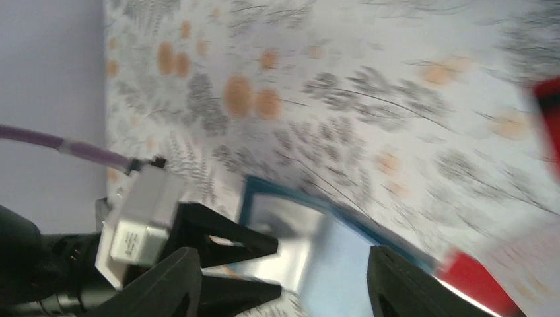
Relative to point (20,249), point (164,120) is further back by 22.3 centimetres.
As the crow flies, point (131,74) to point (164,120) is 11.1 centimetres.
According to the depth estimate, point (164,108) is 38.1 centimetres from the camera.
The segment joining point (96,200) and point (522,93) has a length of 73.9 centimetres.
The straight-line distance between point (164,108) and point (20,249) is 25.0 centimetres.
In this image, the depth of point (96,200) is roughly 63.3 centimetres.
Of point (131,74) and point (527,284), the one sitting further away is point (131,74).
